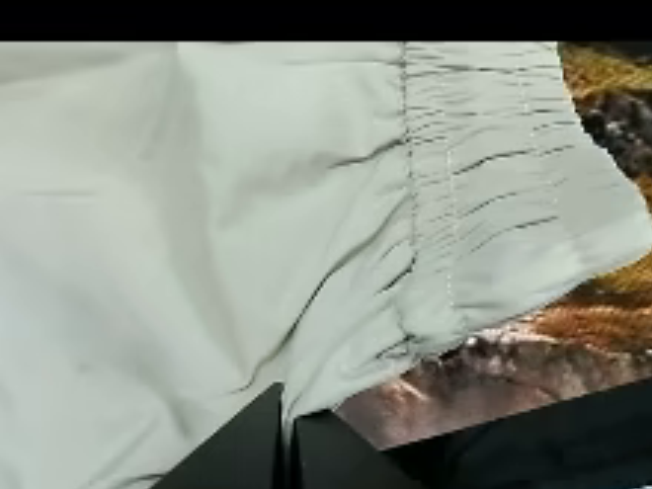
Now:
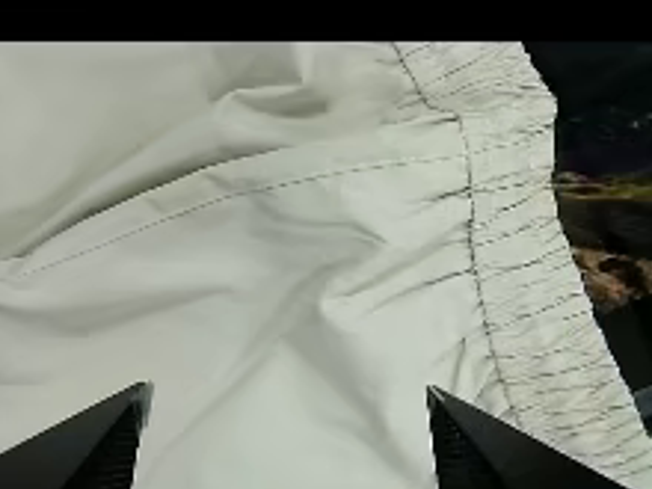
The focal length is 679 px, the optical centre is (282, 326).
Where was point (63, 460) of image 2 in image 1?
on the gripper
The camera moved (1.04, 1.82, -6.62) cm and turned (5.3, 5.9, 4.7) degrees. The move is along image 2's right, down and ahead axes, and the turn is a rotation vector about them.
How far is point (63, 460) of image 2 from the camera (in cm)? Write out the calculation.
Same point in image 1: it moves with the camera, so can't triangulate
Depth by eye: about 8.2 cm
